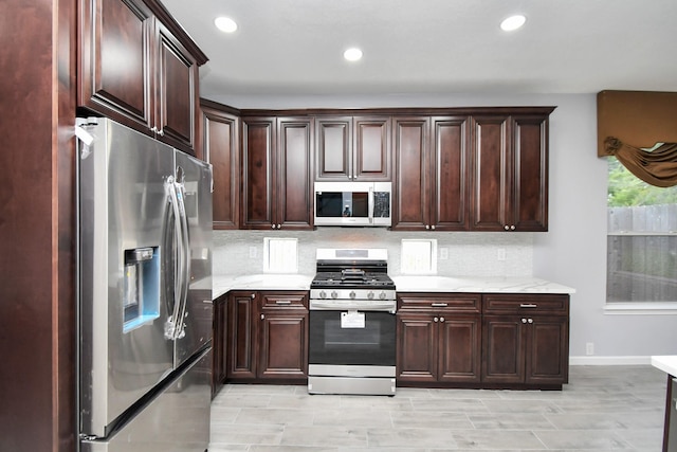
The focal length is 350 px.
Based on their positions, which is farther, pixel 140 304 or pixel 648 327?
pixel 648 327

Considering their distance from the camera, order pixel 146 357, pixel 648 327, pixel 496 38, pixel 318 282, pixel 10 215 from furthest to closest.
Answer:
pixel 648 327
pixel 318 282
pixel 496 38
pixel 146 357
pixel 10 215

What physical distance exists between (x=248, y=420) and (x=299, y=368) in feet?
2.08

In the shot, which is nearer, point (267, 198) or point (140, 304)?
point (140, 304)

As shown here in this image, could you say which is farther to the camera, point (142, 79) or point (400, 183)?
point (400, 183)

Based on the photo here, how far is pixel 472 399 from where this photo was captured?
116 inches

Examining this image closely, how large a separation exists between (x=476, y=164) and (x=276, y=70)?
6.61 ft

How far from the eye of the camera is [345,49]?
8.99 ft

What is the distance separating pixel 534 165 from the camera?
10.7 feet

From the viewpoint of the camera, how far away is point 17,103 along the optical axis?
1.15 m

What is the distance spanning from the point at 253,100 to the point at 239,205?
1.20m

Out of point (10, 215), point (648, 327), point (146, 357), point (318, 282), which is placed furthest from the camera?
point (648, 327)

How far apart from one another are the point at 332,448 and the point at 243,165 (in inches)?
96.5

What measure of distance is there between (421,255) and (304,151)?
1.61 meters

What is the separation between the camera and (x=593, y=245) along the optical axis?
3.66 metres

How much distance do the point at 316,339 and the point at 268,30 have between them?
2434mm

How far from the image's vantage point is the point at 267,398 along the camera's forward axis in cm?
294

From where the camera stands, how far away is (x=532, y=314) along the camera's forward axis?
305 centimetres

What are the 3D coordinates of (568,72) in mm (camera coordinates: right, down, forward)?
(2055, -1370, 3154)

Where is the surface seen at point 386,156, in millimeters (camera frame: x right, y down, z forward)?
(458, -664, 3361)

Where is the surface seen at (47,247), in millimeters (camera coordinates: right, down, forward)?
(-957, 69, 1160)

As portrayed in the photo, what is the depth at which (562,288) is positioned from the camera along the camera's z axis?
308cm

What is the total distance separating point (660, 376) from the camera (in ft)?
11.0
